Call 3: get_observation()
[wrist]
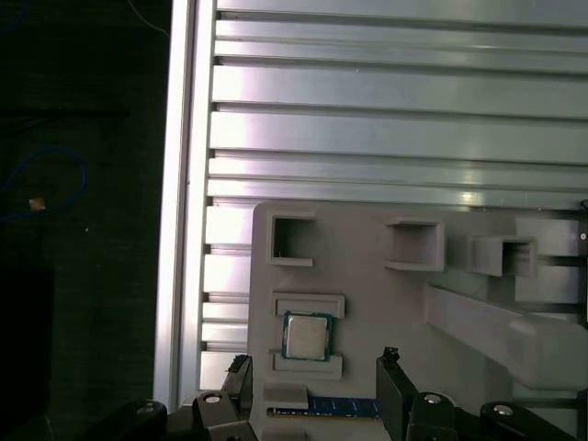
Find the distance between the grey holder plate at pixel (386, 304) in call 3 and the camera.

29.6 cm

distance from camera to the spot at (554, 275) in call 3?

30.5 cm

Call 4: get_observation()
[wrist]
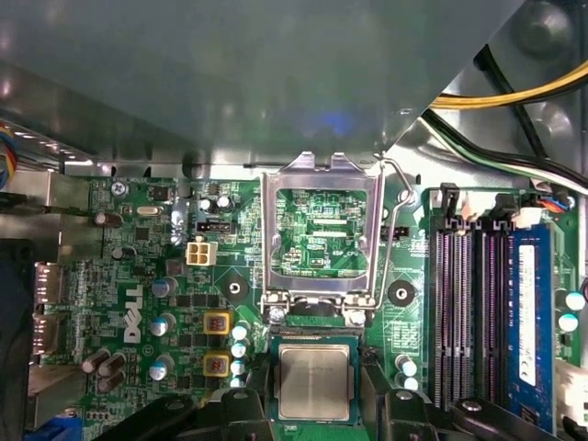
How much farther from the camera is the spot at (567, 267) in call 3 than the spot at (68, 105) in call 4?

20.3 cm

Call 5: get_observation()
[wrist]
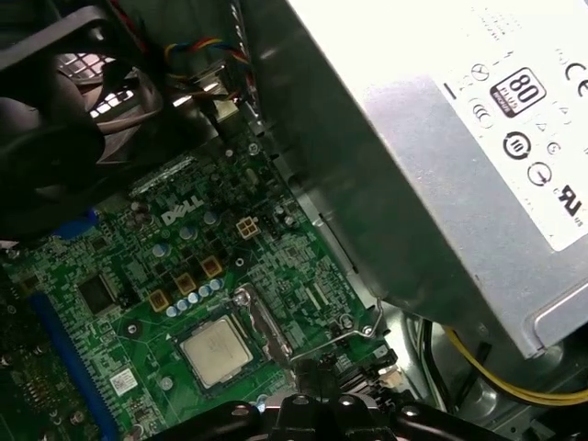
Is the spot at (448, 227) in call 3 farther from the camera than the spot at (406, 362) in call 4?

yep

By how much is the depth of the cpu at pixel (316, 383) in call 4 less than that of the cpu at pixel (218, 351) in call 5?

5.8 cm

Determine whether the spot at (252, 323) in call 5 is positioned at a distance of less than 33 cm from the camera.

yep

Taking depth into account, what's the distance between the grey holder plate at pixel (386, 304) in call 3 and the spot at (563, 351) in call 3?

14.6 cm

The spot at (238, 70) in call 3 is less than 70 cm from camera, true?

yep

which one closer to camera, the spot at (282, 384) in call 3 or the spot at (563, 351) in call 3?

the spot at (563, 351) in call 3

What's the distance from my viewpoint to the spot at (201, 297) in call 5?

21.8 cm

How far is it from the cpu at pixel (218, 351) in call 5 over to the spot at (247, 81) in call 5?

14.8 cm

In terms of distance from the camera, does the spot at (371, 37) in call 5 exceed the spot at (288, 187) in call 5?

nope

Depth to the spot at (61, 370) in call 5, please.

19.9 cm

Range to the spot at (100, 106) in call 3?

117.4 cm

